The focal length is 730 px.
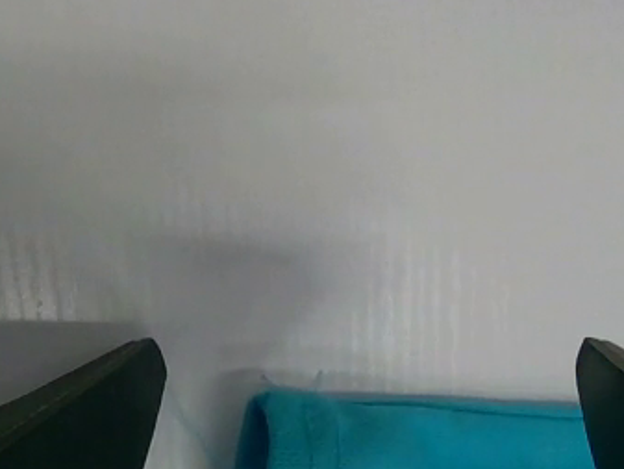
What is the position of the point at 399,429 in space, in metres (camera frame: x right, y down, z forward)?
(0.023, 0.052, 0.189)

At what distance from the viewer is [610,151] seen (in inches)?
9.39

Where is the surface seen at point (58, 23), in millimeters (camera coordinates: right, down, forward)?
(-47, -40, 143)

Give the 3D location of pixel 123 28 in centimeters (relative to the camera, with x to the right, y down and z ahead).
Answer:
(-3.7, -4.1, 14.9)

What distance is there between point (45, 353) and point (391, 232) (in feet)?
0.290

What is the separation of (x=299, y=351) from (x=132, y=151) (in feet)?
0.200

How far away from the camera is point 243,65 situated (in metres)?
0.164

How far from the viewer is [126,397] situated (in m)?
0.135

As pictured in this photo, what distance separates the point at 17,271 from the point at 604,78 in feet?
0.613

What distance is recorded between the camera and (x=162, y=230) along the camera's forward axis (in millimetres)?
156

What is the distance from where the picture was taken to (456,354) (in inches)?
8.07

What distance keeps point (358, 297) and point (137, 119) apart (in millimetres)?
70

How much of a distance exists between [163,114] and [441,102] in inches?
3.08

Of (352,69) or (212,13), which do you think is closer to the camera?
(212,13)

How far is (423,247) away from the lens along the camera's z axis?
195 millimetres

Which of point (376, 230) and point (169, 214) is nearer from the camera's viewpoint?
point (169, 214)

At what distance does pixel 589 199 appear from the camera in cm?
23.4

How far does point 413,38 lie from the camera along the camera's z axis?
0.621 feet

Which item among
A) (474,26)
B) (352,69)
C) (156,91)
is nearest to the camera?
(156,91)

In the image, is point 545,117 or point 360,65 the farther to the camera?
point 545,117

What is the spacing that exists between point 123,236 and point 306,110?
0.052 metres

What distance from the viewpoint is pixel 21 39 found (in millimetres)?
139

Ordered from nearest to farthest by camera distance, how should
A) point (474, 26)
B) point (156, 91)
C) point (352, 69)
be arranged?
point (156, 91)
point (352, 69)
point (474, 26)
